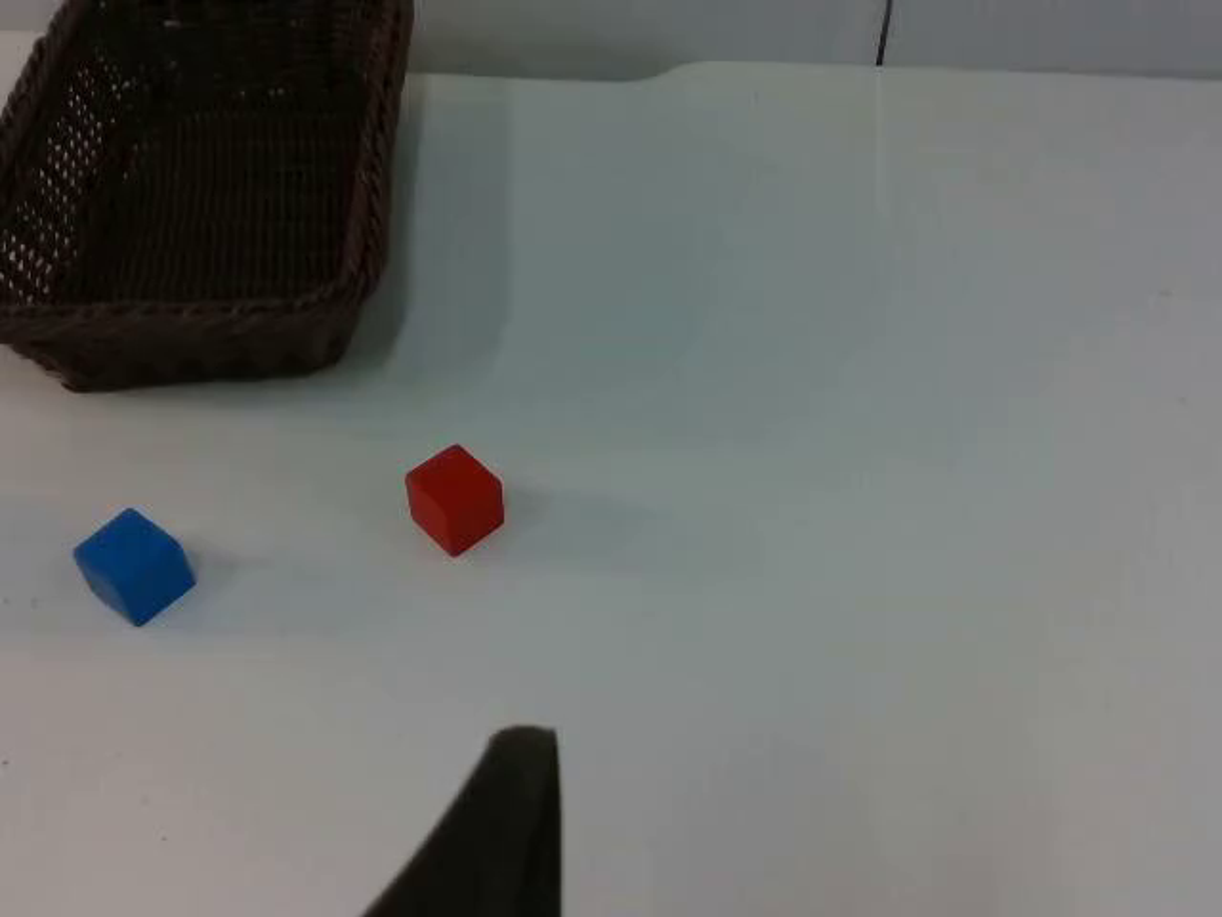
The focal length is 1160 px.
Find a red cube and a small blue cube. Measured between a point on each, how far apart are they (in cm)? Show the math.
Red cube: at (455, 501), depth ≈ 47.6 cm
Small blue cube: at (134, 568), depth ≈ 45.7 cm
Offset in the image plane ≈ 12.5 cm
Depth offset = 47.6 − 45.7 = 1.9 cm
Total distance = √(offset in the image plane² + depth offset²) = √(12.5² + 1.9²) = 12.6 cm
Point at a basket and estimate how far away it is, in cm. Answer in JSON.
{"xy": [193, 325], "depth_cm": 50.0}
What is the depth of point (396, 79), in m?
0.621
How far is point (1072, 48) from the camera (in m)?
0.733
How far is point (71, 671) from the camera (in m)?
0.459
